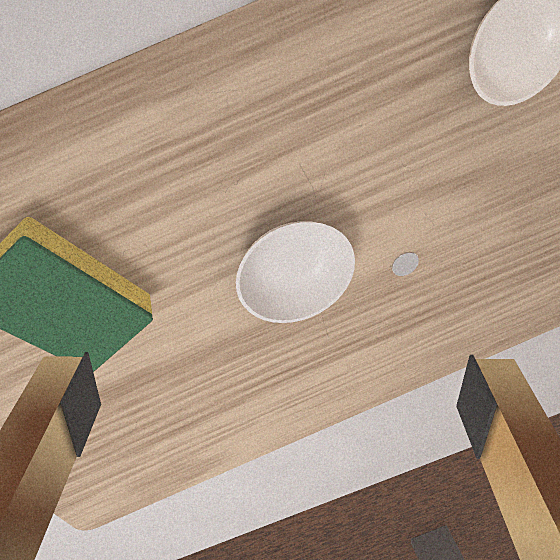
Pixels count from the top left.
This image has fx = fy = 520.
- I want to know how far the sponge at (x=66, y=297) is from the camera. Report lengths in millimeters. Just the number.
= 359
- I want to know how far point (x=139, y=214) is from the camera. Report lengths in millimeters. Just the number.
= 370
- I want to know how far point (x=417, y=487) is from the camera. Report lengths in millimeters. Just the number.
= 2477
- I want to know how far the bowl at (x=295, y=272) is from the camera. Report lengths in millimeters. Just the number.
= 436
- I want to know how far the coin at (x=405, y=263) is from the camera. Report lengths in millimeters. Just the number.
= 467
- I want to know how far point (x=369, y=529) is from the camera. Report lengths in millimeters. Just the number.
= 2615
